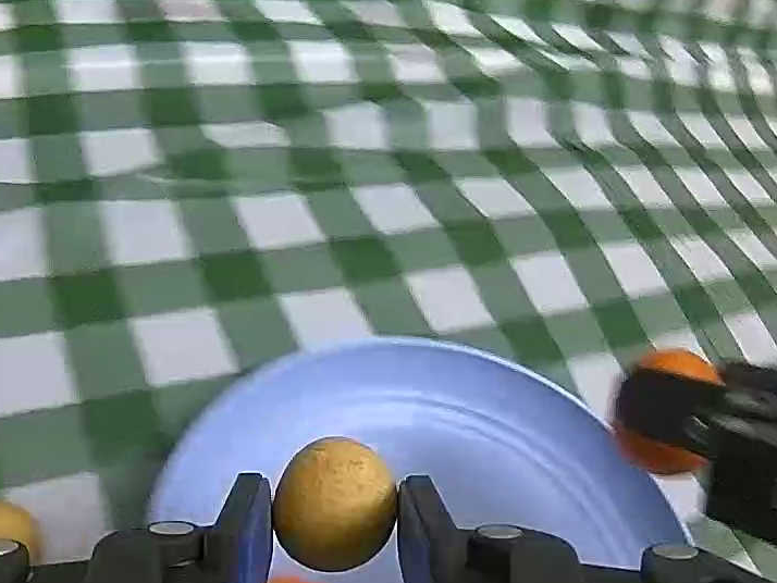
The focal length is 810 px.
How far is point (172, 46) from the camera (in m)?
0.42
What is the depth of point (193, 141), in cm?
38.8
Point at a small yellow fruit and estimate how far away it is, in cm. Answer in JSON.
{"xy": [338, 487], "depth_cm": 13.9}
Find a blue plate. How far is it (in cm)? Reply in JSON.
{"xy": [508, 444], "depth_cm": 30.9}
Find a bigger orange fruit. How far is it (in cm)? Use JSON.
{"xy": [646, 448], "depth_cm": 20.3}
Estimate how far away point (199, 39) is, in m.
0.43
